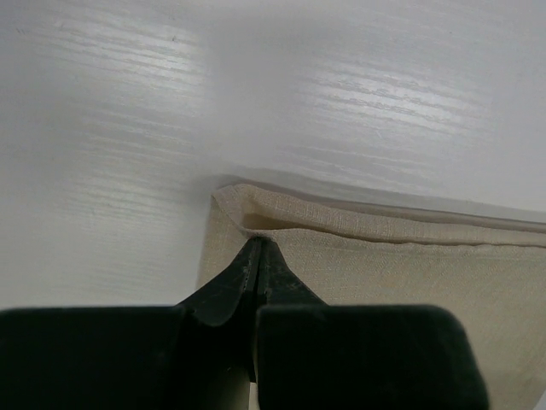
How far do you reckon point column 192, row 73 is from point column 357, row 184, in m?
=> 0.097 m.
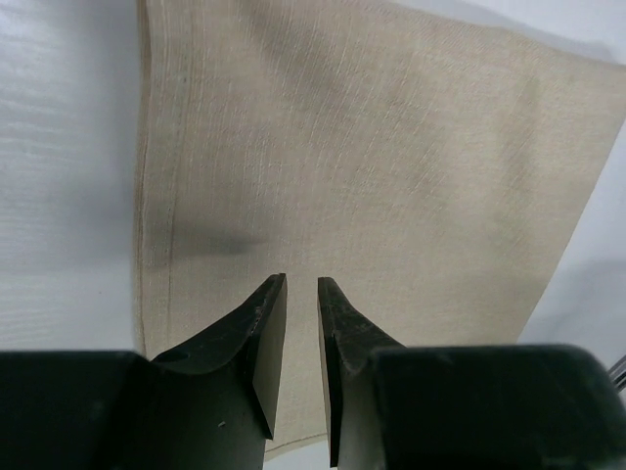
How far do you reckon point column 461, row 192 is from point column 124, row 31, in m?
=> 0.168 m.
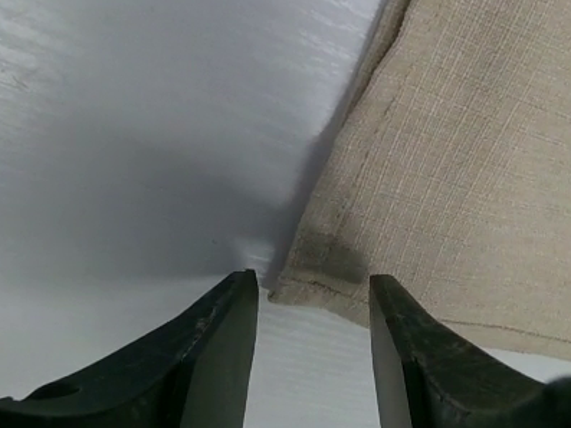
How far do you reckon point column 565, row 366 is from point column 432, row 171, in m?
=> 0.115 m.
